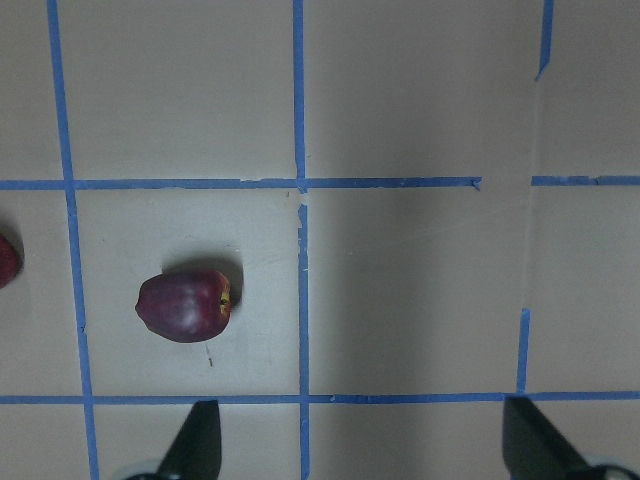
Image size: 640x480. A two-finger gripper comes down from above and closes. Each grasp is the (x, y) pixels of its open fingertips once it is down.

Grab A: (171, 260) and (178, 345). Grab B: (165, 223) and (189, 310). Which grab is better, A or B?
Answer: A

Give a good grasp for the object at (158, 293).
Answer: [[181, 259], [189, 346]]

